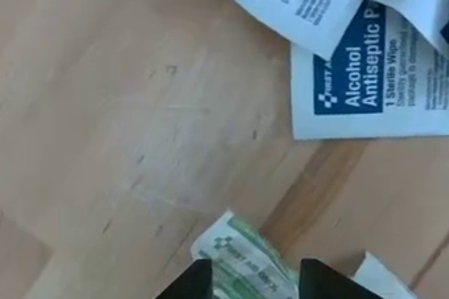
Input: If a curtain were drawn across the photo starting from the right edge, would the blue-printed alcohol wipe sachet at pixel (378, 86) be hidden before the centre is?
a. no b. yes
Output: b
Input: Facing the camera, which way do I nudge the green-striped packet at pixel (254, 281) so it gets nearer the blue-printed alcohol wipe sachet at pixel (378, 86), my right or left?
a. right b. left
Output: b
Input: Rejecting the object shown higher in the frame, which of the blue-printed alcohol wipe sachet at pixel (378, 86) or the green-striped packet at pixel (254, 281) would be chosen?
a. the green-striped packet b. the blue-printed alcohol wipe sachet
Output: a
